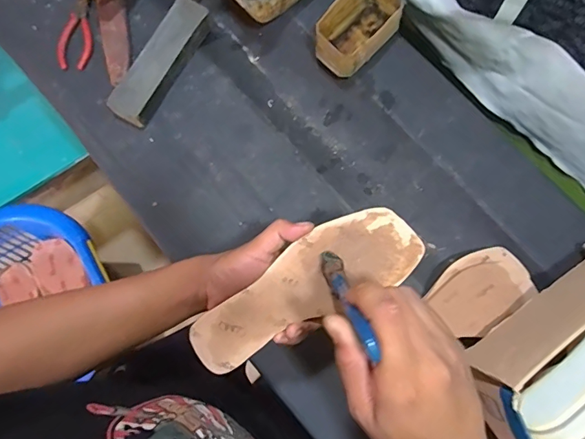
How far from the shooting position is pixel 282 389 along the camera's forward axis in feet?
1.83

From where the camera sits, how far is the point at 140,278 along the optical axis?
0.43 m

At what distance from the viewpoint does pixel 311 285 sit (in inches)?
15.98

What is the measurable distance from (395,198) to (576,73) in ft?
1.21

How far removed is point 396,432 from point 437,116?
0.48 meters

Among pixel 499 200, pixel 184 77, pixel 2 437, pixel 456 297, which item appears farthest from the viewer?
pixel 184 77

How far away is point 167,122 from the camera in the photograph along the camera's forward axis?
64.4cm

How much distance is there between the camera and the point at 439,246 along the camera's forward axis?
1.995 ft

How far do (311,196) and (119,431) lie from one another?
1.207 ft

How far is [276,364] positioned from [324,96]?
39.3 cm

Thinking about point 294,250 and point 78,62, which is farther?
point 78,62

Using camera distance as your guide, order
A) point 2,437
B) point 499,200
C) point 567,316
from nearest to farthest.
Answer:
point 2,437
point 567,316
point 499,200

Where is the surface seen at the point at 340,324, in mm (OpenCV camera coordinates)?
(30, 65, 268)

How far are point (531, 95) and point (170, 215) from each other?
67.6 centimetres

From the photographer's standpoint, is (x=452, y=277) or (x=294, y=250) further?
(x=452, y=277)

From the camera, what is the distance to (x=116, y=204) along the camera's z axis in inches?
59.69

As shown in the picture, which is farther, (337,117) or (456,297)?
(337,117)

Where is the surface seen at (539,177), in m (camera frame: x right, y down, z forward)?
(0.343, -0.058, 0.588)

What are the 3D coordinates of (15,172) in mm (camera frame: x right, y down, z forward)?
(-571, -96, 939)

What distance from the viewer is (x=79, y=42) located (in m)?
0.67

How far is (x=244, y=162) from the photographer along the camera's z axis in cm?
62.4

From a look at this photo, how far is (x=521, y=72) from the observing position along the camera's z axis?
76.9 cm

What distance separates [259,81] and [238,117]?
0.288 ft
